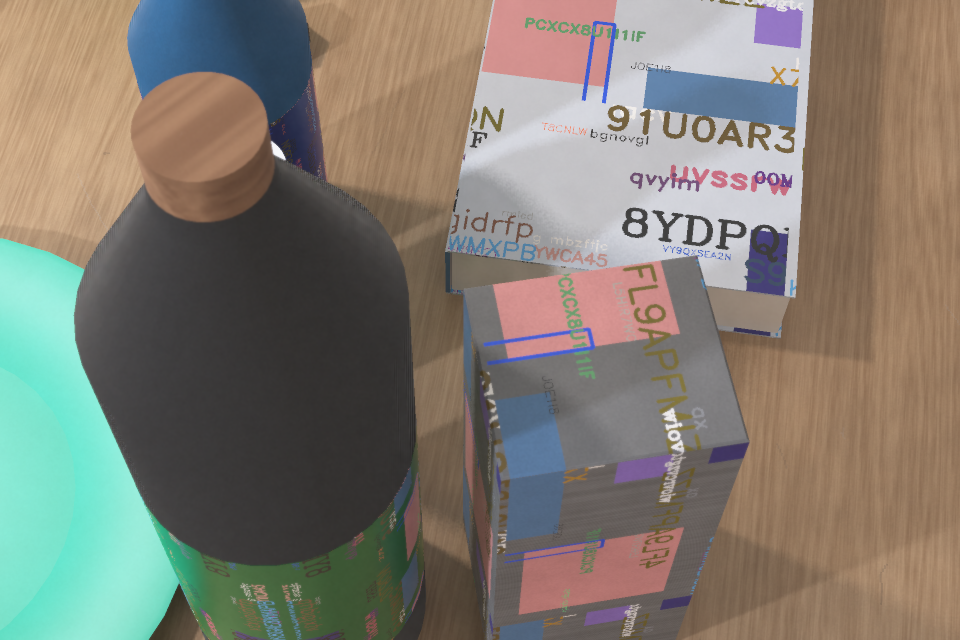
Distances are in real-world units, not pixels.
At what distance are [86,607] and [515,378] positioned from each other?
23.6 centimetres

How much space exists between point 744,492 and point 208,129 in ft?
1.17

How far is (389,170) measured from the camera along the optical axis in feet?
2.36

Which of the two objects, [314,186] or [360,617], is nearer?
[314,186]

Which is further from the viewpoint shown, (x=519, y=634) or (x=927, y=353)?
(x=927, y=353)

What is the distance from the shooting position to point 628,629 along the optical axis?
1.929 feet

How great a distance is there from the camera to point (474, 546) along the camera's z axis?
1.944ft

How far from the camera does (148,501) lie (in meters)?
0.46

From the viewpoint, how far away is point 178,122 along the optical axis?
34.9 centimetres

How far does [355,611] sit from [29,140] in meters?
0.32

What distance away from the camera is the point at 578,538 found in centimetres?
49.6

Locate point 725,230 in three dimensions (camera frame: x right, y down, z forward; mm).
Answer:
(103, -38, 664)

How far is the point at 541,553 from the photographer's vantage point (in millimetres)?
502

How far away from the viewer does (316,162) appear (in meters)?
0.64

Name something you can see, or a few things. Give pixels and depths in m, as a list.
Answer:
- box (595,450): 0.450 m

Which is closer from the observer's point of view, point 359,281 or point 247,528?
point 359,281

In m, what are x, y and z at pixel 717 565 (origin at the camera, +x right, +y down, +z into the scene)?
(0.094, 0.098, 0.629)

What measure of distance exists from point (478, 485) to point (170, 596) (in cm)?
14.8
